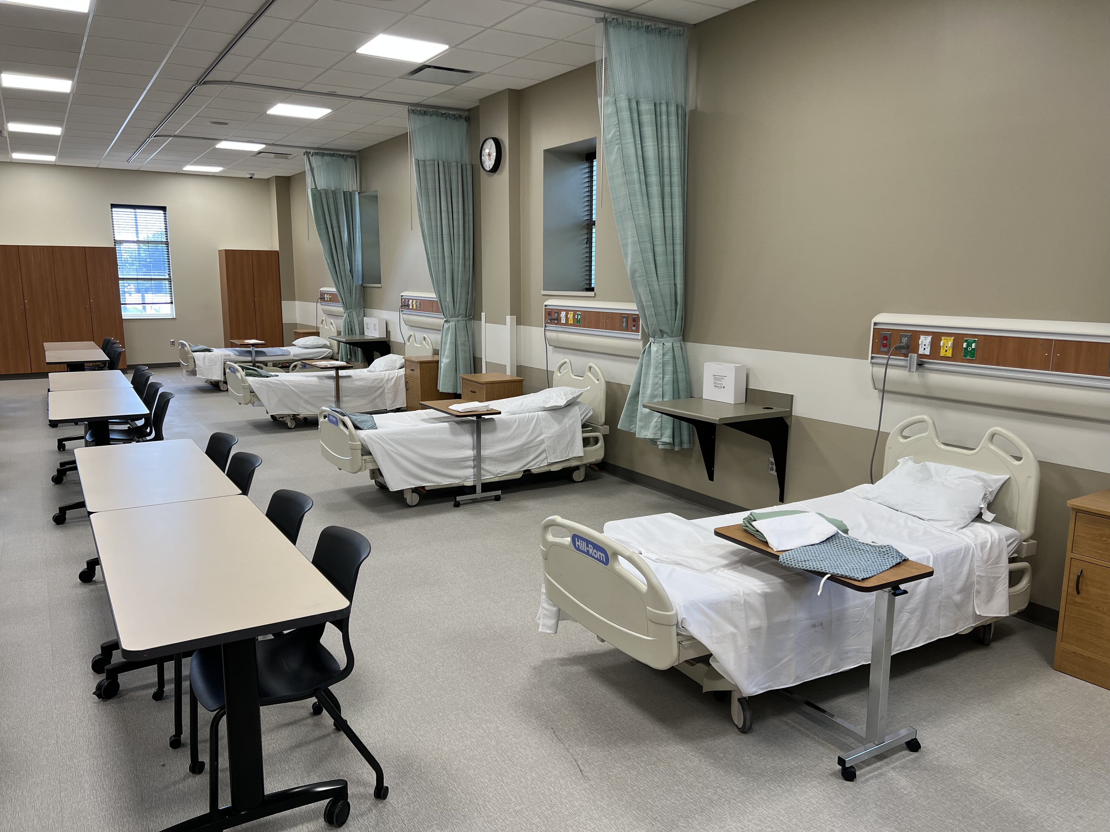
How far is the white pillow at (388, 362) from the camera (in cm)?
860.9
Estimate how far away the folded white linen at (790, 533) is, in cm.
261.5
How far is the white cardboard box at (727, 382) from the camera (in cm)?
470.3
